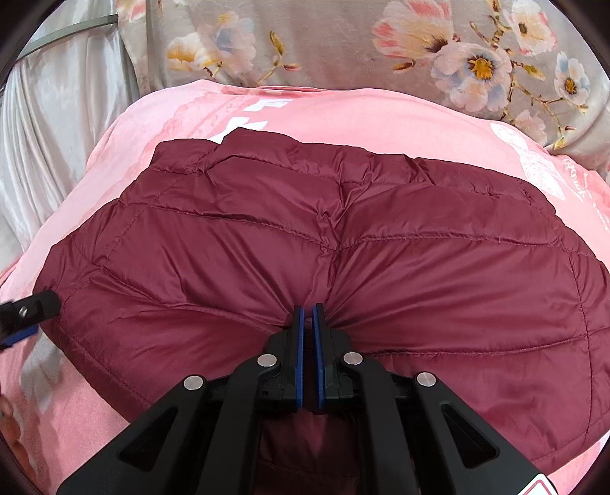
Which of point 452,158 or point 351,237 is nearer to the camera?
point 351,237

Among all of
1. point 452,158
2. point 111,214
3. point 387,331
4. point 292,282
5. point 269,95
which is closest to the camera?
point 387,331

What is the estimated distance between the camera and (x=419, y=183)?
15.7 cm

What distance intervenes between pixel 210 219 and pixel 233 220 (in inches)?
0.64

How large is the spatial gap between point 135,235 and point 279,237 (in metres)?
0.112

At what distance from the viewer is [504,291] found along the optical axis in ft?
0.327

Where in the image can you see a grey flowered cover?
(343, 42)

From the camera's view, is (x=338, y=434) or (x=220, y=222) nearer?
(x=338, y=434)

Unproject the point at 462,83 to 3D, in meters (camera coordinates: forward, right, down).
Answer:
(0.348, 0.364, -0.403)

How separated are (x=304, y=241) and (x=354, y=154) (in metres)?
0.100

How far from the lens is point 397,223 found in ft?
0.436

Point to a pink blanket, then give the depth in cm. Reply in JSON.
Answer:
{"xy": [343, 107], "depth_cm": 38.5}

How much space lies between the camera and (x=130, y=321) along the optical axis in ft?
0.338

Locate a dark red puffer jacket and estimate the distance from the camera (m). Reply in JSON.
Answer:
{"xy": [305, 248], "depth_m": 0.135}

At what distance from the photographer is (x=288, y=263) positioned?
12.9 cm

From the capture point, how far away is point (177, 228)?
14.4cm

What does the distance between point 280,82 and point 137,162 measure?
393mm

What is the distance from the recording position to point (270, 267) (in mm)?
127

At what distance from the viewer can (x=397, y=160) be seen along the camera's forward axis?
183mm

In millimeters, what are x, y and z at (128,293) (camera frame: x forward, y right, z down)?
(117, -113, 24)
